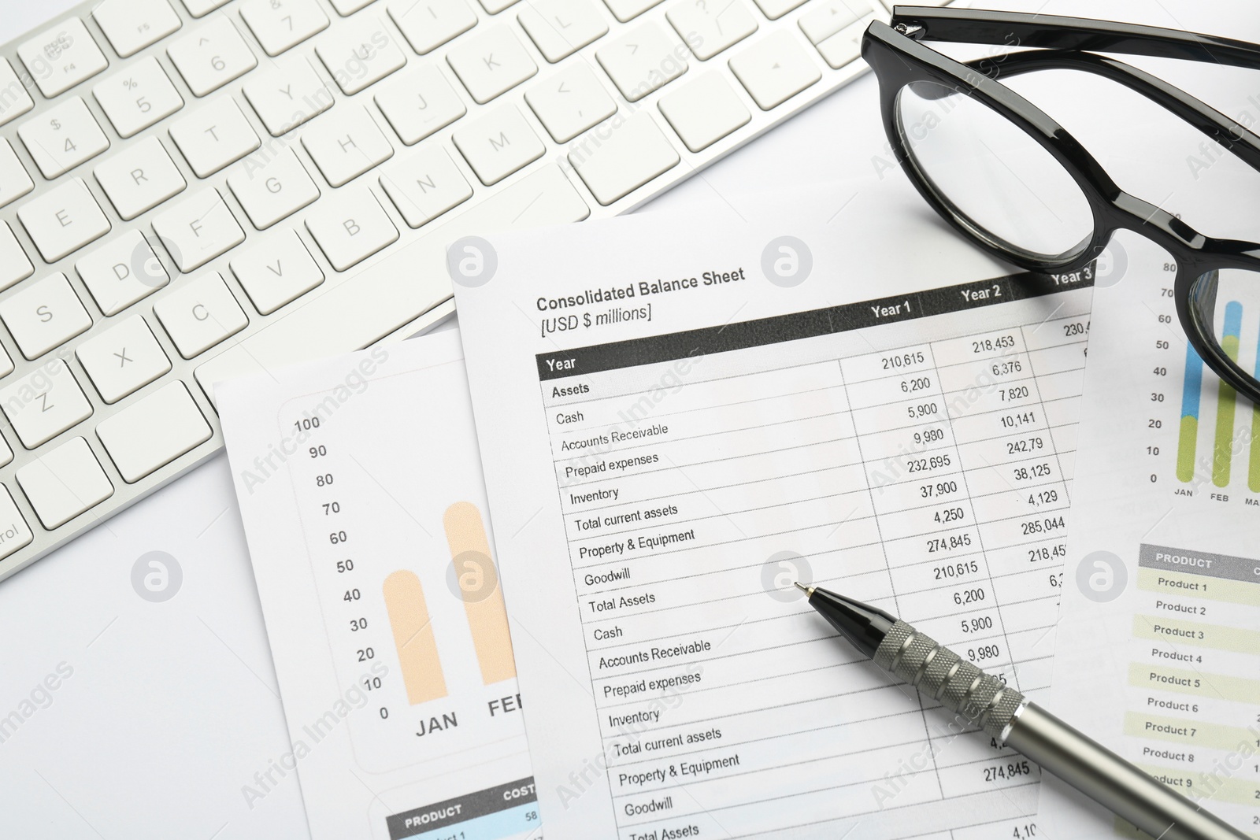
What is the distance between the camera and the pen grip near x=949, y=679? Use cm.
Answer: 23.3
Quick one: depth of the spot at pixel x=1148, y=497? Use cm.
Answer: 24.7
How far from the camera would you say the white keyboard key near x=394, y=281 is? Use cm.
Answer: 25.3
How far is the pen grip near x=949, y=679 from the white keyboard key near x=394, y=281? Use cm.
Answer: 14.2
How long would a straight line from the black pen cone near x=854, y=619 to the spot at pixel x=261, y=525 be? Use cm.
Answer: 12.5
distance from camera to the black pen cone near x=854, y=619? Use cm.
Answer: 23.5
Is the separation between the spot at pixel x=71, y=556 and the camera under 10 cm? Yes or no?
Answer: No
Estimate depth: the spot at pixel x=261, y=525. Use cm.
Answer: 24.8
